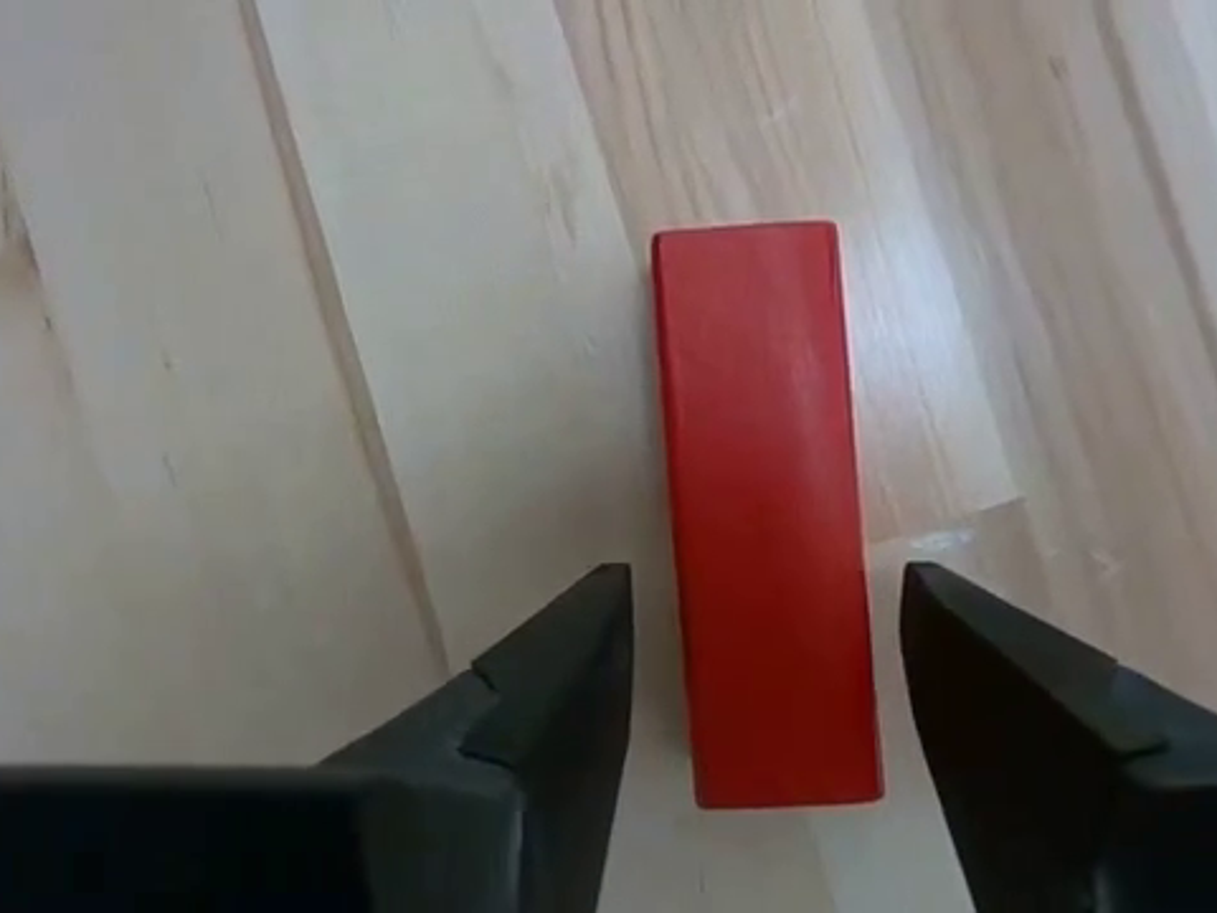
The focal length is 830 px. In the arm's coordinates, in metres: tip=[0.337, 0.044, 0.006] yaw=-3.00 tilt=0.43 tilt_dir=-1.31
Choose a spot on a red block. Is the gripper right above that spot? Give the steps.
Red block: at (764, 549)
Where the gripper would land: (760, 600)
Gap right in the image ≈ 0.000 m
Gap up in the image ≈ 0.007 m
Image right, in the arm's axes = (cos(yaw), sin(yaw)) = (cos(-3.00), sin(-3.00)) = (-0.990, -0.141)
Image up, in the arm's axes = (-sin(yaw), cos(yaw)) = (0.141, -0.990)
Move = gap right * image right + gap up * image up = 0.000 * (-0.990, -0.141) + 0.007 * (0.141, -0.990) = (0.001, -0.007) m
Goal = tip + move = (0.337, 0.044) + (0.001, -0.007) = (0.338, 0.037) m
Length of the move = sqrt(0.001^2 + (-0.007)^2) = 0.007 m
Lined up (within 0.02 m)? 0.007 < 0.02, so yes
